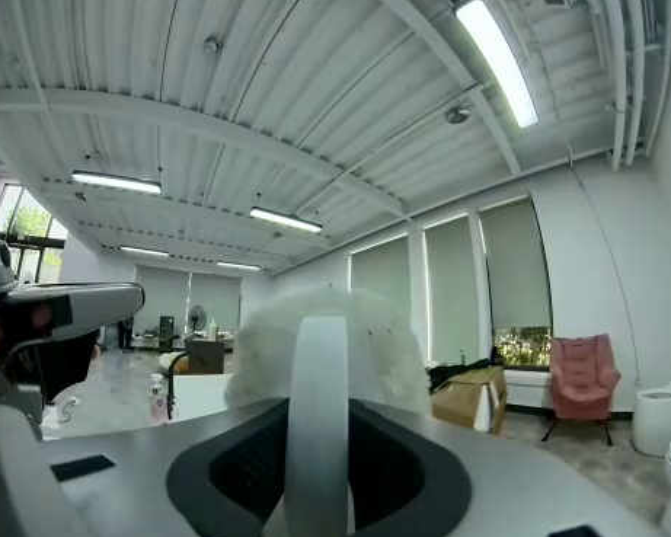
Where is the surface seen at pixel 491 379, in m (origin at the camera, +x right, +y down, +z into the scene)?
(1.120, 0.753, 1.275)

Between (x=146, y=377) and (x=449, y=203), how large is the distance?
5791 mm

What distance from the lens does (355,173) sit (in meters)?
2.915

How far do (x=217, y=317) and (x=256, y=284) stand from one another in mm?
1419

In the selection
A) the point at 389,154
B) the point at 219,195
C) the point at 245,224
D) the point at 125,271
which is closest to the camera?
the point at 389,154

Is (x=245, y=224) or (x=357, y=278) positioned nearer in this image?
(x=245, y=224)

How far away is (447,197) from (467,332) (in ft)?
6.365

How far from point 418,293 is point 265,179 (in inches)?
113.67

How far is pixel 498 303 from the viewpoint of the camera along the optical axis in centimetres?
258.6

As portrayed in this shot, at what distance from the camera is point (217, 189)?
310.5cm

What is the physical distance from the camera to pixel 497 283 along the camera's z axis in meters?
2.647

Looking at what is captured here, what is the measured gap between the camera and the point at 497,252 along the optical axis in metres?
2.700

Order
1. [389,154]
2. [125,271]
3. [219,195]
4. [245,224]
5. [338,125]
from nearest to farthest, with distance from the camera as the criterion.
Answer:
1. [338,125]
2. [389,154]
3. [219,195]
4. [245,224]
5. [125,271]

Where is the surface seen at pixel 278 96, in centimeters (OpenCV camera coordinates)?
(-49.4, -159.0, 175.2)

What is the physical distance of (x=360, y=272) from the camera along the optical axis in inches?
180.91

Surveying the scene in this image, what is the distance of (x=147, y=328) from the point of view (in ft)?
15.135

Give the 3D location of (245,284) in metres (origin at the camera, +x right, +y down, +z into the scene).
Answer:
(-2.340, 0.387, 5.447)

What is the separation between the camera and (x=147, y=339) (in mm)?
4833

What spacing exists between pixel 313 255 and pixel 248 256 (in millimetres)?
1762

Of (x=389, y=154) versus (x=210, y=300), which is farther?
(x=210, y=300)

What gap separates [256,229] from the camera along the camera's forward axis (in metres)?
4.090

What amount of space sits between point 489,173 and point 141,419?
5.004 m
